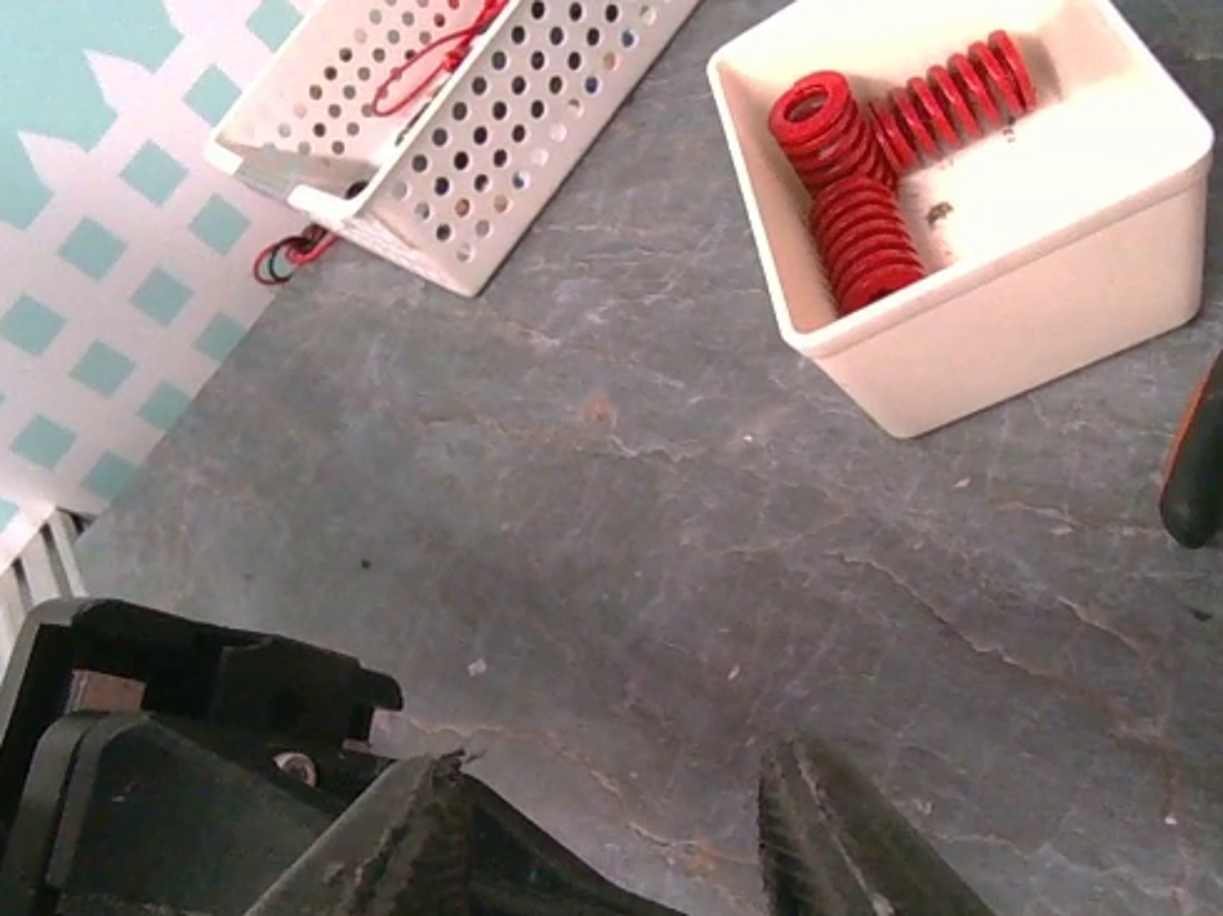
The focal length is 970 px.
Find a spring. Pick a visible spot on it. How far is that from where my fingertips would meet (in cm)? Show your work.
Where the fingertips would meet: pixel (591, 799), depth ≈ 9.6 cm
Spring: pixel (942, 108), depth ≈ 33.4 cm
Ahead = object depth − fingertip depth = 33.4 − 9.6 = 23.8 cm
Right of the fingertips ≈ 12.4 cm
Down from the fingertips ≈ -15.6 cm
Straight-line distance = √(ahead² + right² + down²) = √(23.8² + 12.4² + (-15.6)²) = 31.0 cm
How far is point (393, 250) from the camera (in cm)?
48.1
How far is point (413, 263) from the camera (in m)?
0.482
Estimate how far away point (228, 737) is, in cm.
12.4
